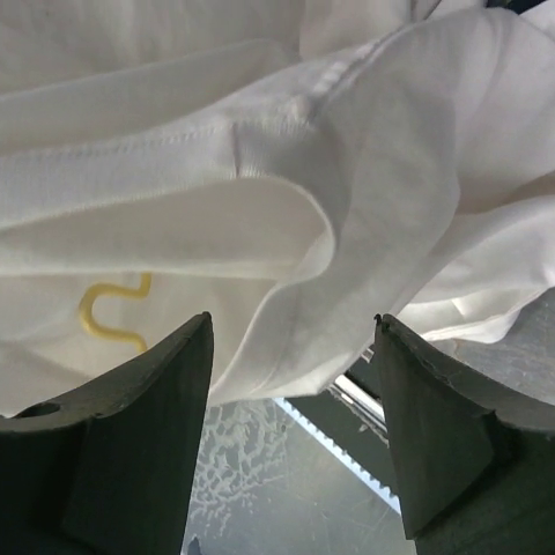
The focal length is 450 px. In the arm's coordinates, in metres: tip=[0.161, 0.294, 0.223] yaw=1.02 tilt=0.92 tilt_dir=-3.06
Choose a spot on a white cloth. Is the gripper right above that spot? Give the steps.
White cloth: at (327, 158)
Going straight down, the gripper lands at: (336, 313)
Error right in the picture ≈ 0.014 m
Error up in the picture ≈ 0.054 m
Picture right, in the arm's axes = (cos(yaw), sin(yaw)) = (cos(1.02), sin(1.02)) = (0.523, 0.852)
Picture up, in the arm's axes = (-sin(yaw), cos(yaw)) = (-0.852, 0.523)
Move = error right × picture right + error up × picture up = 0.014 × (0.523, 0.852) + 0.054 × (-0.852, 0.523) = (-0.039, 0.040) m
Target = tip + move = (0.161, 0.294) + (-0.039, 0.040) = (0.122, 0.334) m
Length of the move = √((-0.039)² + 0.040²) = 0.056 m
Lined up (within 0.02 m)? 0.056 ≥ 0.02, so no
